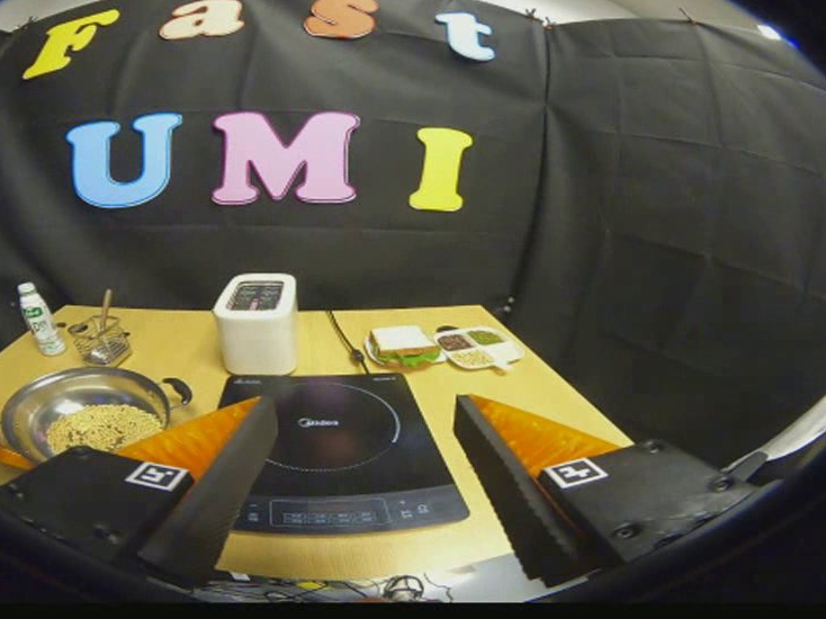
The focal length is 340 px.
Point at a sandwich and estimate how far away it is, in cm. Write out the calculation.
Pixel: (400, 344)
Endpoints: (369, 348), (436, 344)
Size in pixels = √((436 - 369)² + (348 - 344)²) = 67 px
True size ≈ 12.2 cm
Depth = focal length × true size / size in pixels = 340 × 12.2 / 67 = 61.9 cm
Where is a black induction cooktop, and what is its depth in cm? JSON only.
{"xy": [355, 476], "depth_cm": 33.0}
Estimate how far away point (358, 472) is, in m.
0.338
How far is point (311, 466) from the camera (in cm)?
34.1
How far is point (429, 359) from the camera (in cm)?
59.5
